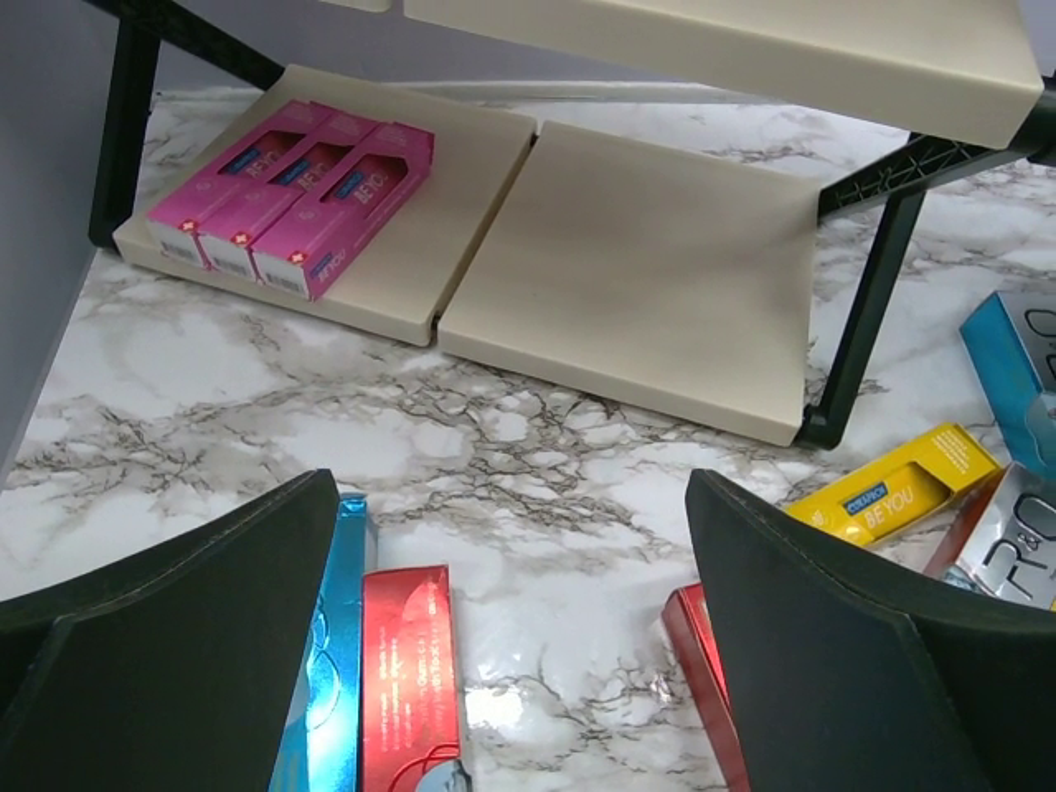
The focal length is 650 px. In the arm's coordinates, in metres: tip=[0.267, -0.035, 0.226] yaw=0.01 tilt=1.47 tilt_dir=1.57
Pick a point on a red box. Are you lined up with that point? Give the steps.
Red box: pixel (413, 716)
Spot straight below the gripper: (500, 679)
Error right in the picture ≈ -0.036 m
Error up in the picture ≈ -0.025 m
Picture right, in the arm's axes = (cos(yaw), sin(yaw)) = (cos(0.01), sin(0.01)) = (1.000, 0.010)
Picture up, in the arm's axes = (-sin(yaw), cos(yaw)) = (-0.010, 1.000)
Move = error right × picture right + error up × picture up = -0.036 × (1.000, 0.010) + (-0.025) × (-0.010, 1.000) = (-0.036, -0.025) m
Target = tip + move = (0.267, -0.035) + (-0.036, -0.025) = (0.231, -0.060) m
Length of the move = √((-0.036)² + (-0.025)²) = 0.044 m
Lined up (within 0.02 m)? 0.044 ≥ 0.02, so no
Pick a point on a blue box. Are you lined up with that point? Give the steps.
Blue box: pixel (1010, 334)
Spot straight below the gripper: (500, 679)
Error right in the picture ≈ 0.331 m
Error up in the picture ≈ 0.205 m
Picture right, in the arm's axes = (cos(yaw), sin(yaw)) = (cos(0.01), sin(0.01)) = (1.000, 0.010)
Picture up, in the arm's axes = (-sin(yaw), cos(yaw)) = (-0.010, 1.000)
Move = error right × picture right + error up × picture up = 0.331 × (1.000, 0.010) + 0.205 × (-0.010, 1.000) = (0.329, 0.208) m
Target = tip + move = (0.267, -0.035) + (0.329, 0.208) = (0.596, 0.173) m
Length of the move = √(0.329² + 0.208²) = 0.389 m
Lined up (within 0.02 m)? 0.389 ≥ 0.02, so no
